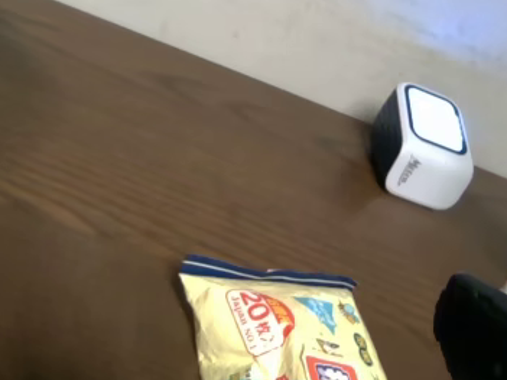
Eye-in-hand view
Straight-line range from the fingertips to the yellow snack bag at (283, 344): 181 millimeters.
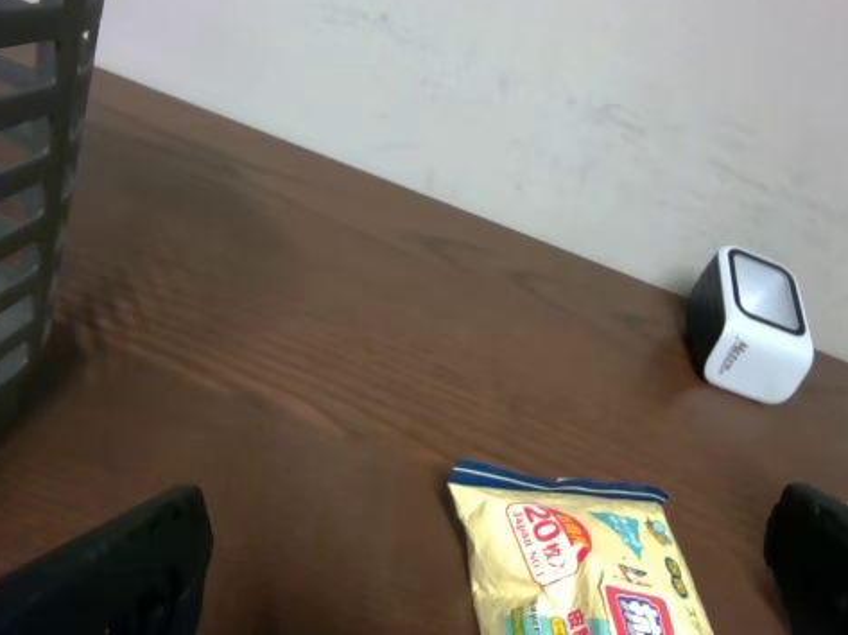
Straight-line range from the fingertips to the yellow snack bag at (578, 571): 181 millimeters.
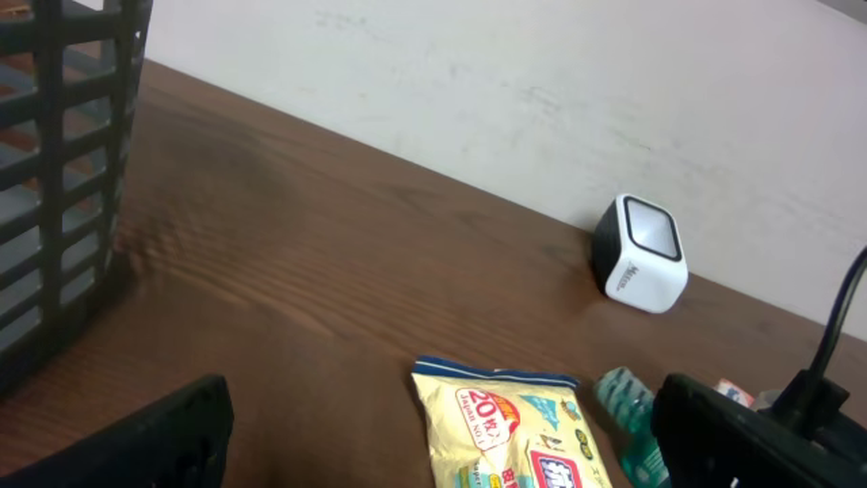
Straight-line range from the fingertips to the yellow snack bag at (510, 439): 184 millimeters.
